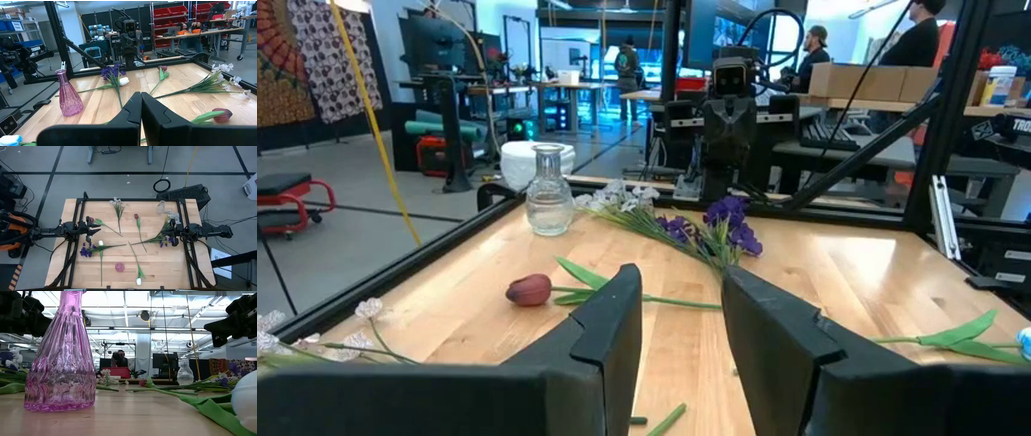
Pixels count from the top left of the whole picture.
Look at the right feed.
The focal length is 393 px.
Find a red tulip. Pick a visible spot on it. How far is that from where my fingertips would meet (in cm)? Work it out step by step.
Where the fingertips would meet: pixel (683, 291), depth ~ 11.0 cm
Red tulip: pixel (529, 291), depth ~ 41.0 cm
Ahead = object depth - fingertip depth = 41.0 - 11.0 = 30.0 cm
Right of the fingertips ~ -13.3 cm
Down from the fingertips ~ 5.3 cm
Distance = sqrt(ahead**2 + right**2 + down**2) = sqrt(30.0**2 + (-13.3)**2 + 5.3**2) = 33.2 cm
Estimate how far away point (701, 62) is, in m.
1.242
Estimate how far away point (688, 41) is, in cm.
118.8
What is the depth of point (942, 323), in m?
0.436
